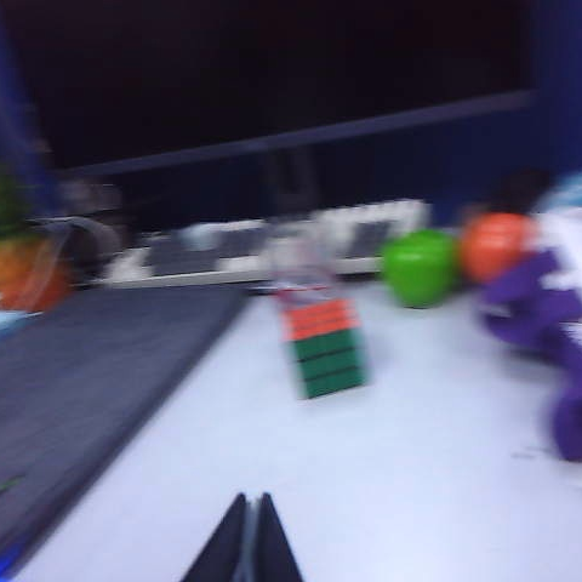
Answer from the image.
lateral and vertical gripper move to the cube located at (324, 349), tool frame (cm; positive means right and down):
(1.9, 19.6)
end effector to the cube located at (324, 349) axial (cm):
29.7
